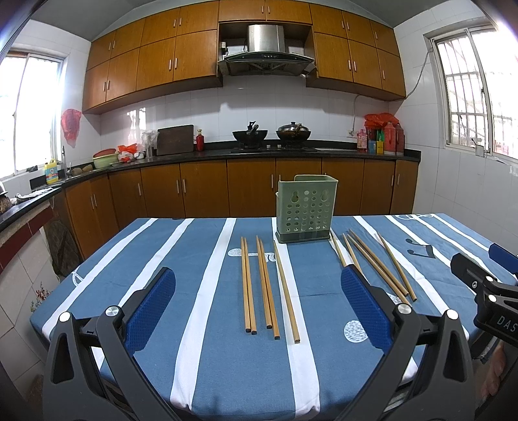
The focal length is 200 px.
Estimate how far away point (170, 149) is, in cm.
188.0
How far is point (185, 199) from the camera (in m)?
1.55
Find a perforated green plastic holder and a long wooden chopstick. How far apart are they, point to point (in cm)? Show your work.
Perforated green plastic holder: at (304, 199), depth: about 41.7 cm
Long wooden chopstick: at (394, 279), depth: about 28.2 cm
Gap in the image plane: about 20.8 cm
Depth gap = 41.7 - 28.2 = 13.5 cm
Total distance = sqrt(gap in the image plane^2 + depth gap^2) = sqrt(20.8^2 + 13.5^2) = 24.8 cm
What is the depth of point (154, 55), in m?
1.27
